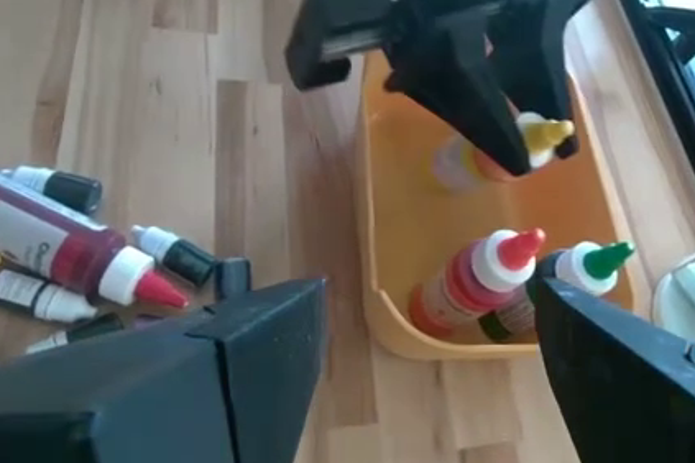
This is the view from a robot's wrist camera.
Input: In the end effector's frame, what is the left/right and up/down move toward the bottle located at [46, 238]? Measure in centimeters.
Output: 17.3 left, 4.7 down
